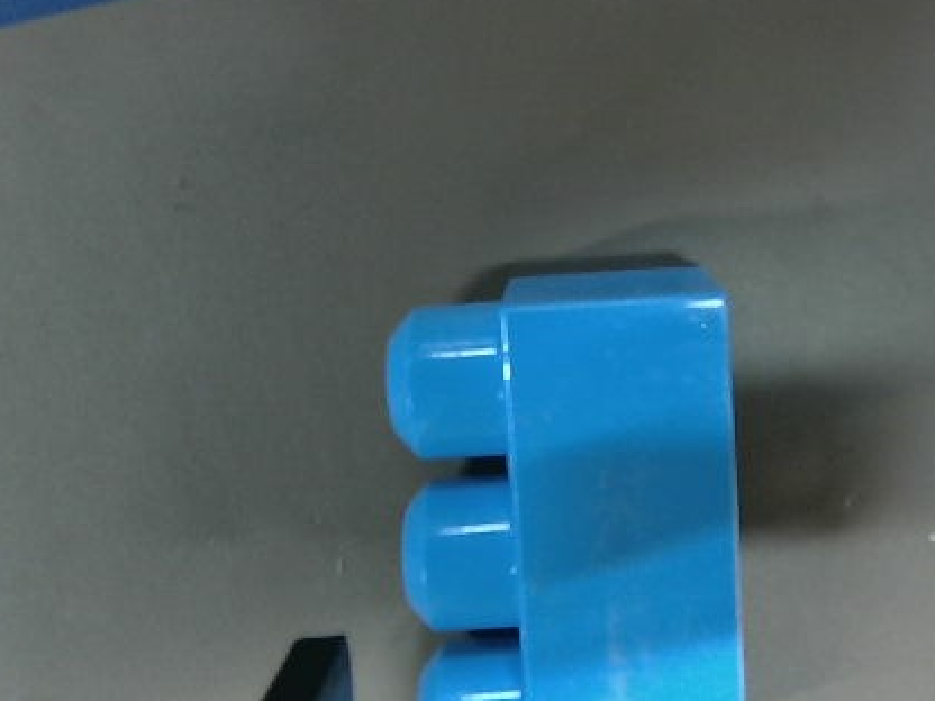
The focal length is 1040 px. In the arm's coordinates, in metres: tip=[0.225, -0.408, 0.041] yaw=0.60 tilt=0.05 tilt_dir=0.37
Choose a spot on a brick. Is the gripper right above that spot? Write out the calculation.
Brick: pixel (592, 540)
Going straight down, the gripper lands at: (664, 596)
Gap right in the picture ~ -0.013 m
Gap up in the picture ~ 0.010 m
Picture right, in the arm's axes = (cos(yaw), sin(yaw)) = (cos(0.60), sin(0.60)) = (0.825, 0.565)
Picture up, in the arm's axes = (-sin(yaw), cos(yaw)) = (-0.565, 0.825)
Move = gap right * picture right + gap up * picture up = -0.013 * (0.825, 0.565) + 0.010 * (-0.565, 0.825) = (-0.016, 0.001) m
New position = tip + move = (0.225, -0.408) + (-0.016, 0.001) = (0.209, -0.407) m
Length of the move = sqrt((-0.016)**2 + 0.001**2) = 0.016 m
Lined up (within 0.02 m)? 0.016 < 0.02, so yes
